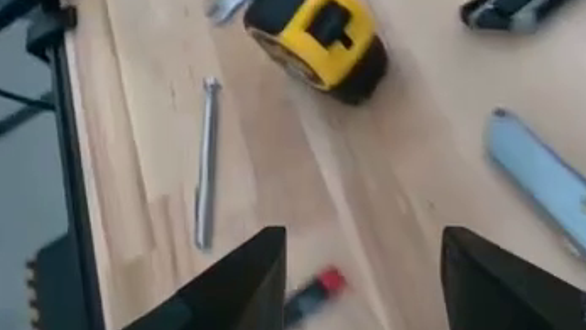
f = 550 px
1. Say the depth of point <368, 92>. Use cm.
35.7 centimetres
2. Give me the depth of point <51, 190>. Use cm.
171.7 centimetres
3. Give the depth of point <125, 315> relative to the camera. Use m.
0.382 metres
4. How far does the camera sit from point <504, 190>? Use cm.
30.5 centimetres
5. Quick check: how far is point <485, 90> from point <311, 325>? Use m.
0.177 metres
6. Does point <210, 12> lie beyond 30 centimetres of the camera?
yes
